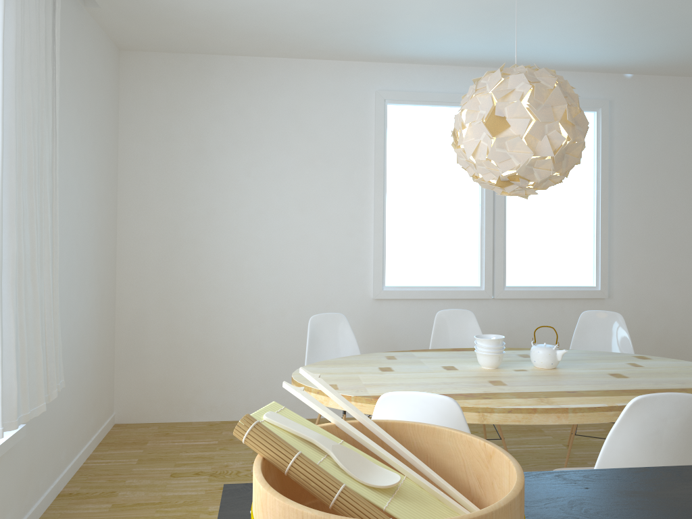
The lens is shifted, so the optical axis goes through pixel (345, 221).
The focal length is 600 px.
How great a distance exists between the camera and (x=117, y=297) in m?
4.32

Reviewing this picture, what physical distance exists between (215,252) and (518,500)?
3851 millimetres

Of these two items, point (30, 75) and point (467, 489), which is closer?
point (467, 489)

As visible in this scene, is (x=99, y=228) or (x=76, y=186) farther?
(x=99, y=228)

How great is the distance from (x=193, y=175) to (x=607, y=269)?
3.29 metres

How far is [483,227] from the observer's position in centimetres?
464

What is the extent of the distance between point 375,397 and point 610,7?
101 inches

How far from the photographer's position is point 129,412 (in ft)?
14.2

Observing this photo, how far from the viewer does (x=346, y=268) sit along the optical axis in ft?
14.9

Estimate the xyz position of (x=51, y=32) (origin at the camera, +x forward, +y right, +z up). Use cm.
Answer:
(285, -140, 90)

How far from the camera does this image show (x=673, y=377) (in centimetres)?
287

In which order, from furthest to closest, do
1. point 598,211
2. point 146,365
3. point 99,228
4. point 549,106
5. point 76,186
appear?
point 598,211 > point 146,365 > point 99,228 > point 76,186 > point 549,106

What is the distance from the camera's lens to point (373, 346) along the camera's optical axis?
14.9 ft

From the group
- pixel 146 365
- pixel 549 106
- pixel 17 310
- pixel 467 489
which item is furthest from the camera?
pixel 146 365

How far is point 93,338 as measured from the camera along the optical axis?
3786 millimetres

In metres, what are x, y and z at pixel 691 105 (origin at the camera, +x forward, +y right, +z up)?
(4.90, 2.83, 0.95)

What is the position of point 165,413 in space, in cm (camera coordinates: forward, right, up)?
(435, -132, -140)

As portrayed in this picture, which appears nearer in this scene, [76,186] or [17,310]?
[17,310]

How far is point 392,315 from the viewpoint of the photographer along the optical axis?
4.57 m

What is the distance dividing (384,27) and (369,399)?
7.80 feet

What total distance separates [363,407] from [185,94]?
287 centimetres

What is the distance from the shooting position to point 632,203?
15.8ft

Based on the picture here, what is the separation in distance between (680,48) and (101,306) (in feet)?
14.2
